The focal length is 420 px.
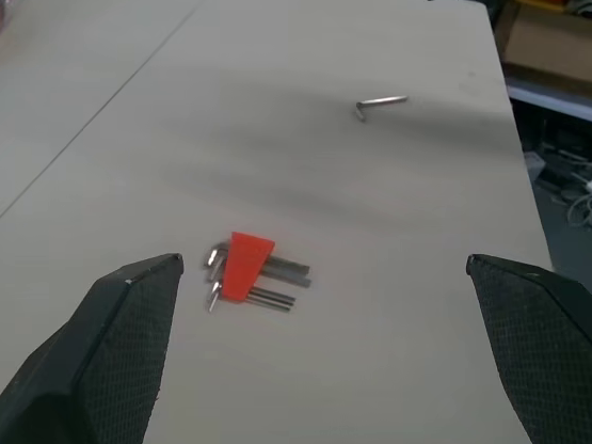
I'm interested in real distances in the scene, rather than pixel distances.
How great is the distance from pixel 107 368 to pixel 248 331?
0.611ft

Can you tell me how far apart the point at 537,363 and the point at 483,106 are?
447mm

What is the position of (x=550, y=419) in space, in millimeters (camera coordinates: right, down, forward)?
(43, 33, 70)

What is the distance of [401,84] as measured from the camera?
46.6 centimetres

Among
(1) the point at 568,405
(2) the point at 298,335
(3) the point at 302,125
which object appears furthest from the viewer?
(3) the point at 302,125

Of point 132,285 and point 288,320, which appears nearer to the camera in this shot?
point 132,285

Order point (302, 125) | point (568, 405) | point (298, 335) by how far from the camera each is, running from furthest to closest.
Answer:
1. point (302, 125)
2. point (298, 335)
3. point (568, 405)

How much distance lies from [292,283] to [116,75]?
0.936 feet

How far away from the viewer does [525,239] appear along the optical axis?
32.6cm

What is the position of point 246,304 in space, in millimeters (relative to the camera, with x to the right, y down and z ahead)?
(-30, 51, 256)

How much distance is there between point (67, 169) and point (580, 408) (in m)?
0.337

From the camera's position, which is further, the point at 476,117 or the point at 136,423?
the point at 476,117

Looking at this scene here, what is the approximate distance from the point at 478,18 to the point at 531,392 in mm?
710

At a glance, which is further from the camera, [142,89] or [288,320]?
[142,89]

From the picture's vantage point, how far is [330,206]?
0.320 m

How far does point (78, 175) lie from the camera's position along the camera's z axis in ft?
1.020

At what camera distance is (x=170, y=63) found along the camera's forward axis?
1.421 feet

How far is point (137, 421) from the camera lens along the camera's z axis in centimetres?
7.2

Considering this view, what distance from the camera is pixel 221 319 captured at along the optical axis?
0.247 m

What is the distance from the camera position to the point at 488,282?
9.2 cm

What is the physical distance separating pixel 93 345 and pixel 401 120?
39.7cm

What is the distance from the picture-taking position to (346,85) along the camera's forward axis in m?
0.446

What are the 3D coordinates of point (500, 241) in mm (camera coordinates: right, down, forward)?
(156, 15, 321)
